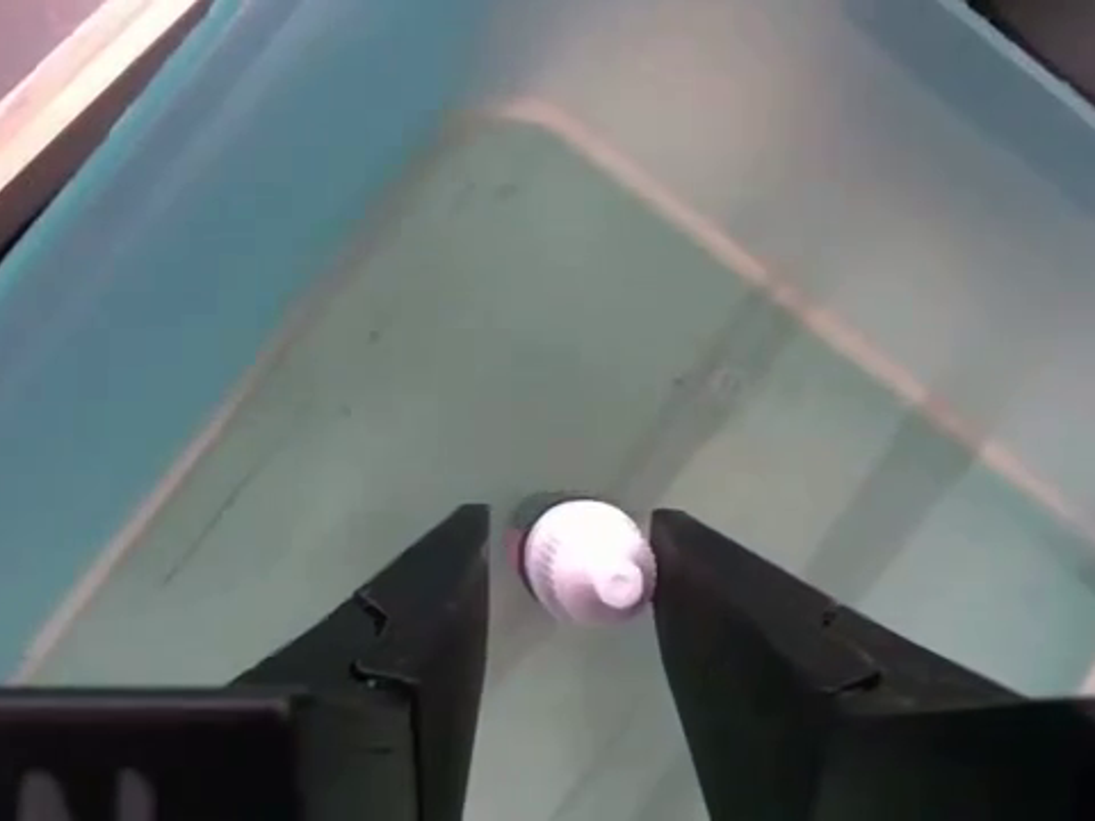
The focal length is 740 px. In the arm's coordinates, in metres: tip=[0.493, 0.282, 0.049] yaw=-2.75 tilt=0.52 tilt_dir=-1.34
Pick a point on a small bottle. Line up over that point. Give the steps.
Small bottle: at (585, 559)
Where the gripper would land: (585, 545)
Offset right in the image: about -0.002 m
Offset up in the image: about -0.001 m
Image right, in the arm's axes = (cos(yaw), sin(yaw)) = (cos(-2.75), sin(-2.75)) = (-0.924, -0.382)
Image up, in the arm's axes = (-sin(yaw), cos(yaw)) = (0.382, -0.924)
Move = offset right * image right + offset up * image up = -0.002 * (-0.924, -0.382) + (-0.001) * (0.382, -0.924) = (0.001, 0.002) m
Goal = tip + move = (0.493, 0.282) + (0.001, 0.002) = (0.494, 0.284) m
Length of the move = sqrt(0.001^2 + 0.002^2) = 0.002 m
Lined up already (within 0.02 m)? 0.002 < 0.02, so yes
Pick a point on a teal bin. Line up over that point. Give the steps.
Teal bin: at (240, 368)
Where the gripper would land: (585, 545)
Offset right in the image: about -0.058 m
Offset up in the image: about 0.032 m
Image right, in the arm's axes = (cos(yaw), sin(yaw)) = (cos(-2.75), sin(-2.75)) = (-0.924, -0.382)
Image up, in the arm's axes = (-sin(yaw), cos(yaw)) = (0.382, -0.924)
Move = offset right * image right + offset up * image up = -0.058 * (-0.924, -0.382) + 0.032 * (0.382, -0.924) = (0.066, -0.007) m
Goal = tip + move = (0.493, 0.282) + (0.066, -0.007) = (0.559, 0.275) m
Length of the move = sqrt(0.066^2 + (-0.007)^2) = 0.066 m
Lined up already (within 0.02 m)? 0.066 >= 0.02, so no
